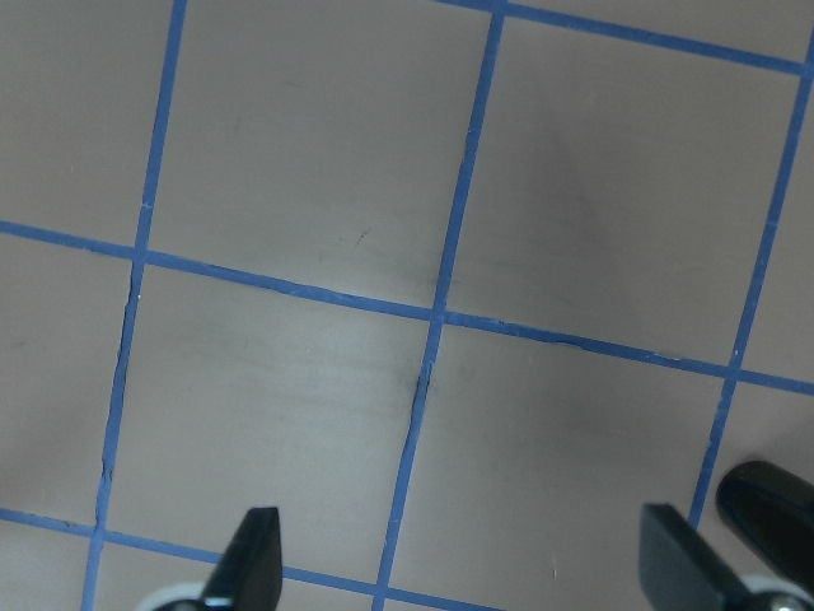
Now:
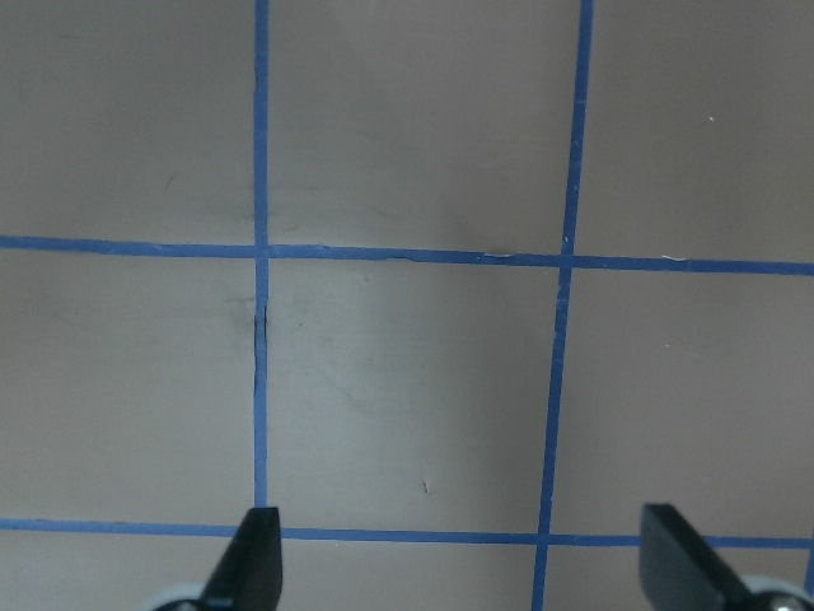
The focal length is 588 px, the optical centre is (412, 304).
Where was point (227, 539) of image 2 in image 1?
[344, 592]
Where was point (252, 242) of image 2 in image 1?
[430, 305]
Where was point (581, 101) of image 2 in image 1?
[774, 223]
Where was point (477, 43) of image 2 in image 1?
[684, 153]
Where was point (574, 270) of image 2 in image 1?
[738, 383]
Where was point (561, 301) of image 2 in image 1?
[720, 411]
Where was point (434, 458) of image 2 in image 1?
[566, 546]
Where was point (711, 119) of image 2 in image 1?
out of view
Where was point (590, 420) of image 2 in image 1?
[728, 533]
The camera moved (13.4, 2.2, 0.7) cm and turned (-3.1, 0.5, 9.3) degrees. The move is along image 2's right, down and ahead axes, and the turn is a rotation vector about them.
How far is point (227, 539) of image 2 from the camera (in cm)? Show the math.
Match in image 1: (344, 592)
Lens distortion: small
With the camera's turn undone = (344, 592) rotated by (3.1, -0.5, -9.3) degrees = (384, 561)
Disparity in x = 384 - 227 = 157 px
Pixels from centre = 384 - 412 = -28 px
Depth = (focal length × move right - pixels from centre × move ahead) / disparity = (588 × 13.4 - (-28) × 0.7) / 157 = (7879.2 - (-19.6)) / 157 = 7898.8 / 157 = 50.3 cm
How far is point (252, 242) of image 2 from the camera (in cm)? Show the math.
Match in image 1: (430, 305)
Lens distortion: small
With the camera's turn undone = (430, 305) rotated by (3.1, -0.5, -9.3) degrees = (422, 271)
Disparity in x = 422 - 252 = 170 px
Pixels from centre = 422 - 412 = 10 px
Depth = (focal length × move right - pixels from centre × move ahead) / disparity = (588 × 13.4 - 10 × 0.7) / 170 = (7879.2 - 7) / 170 = 7872.2 / 170 = 46.3 cm
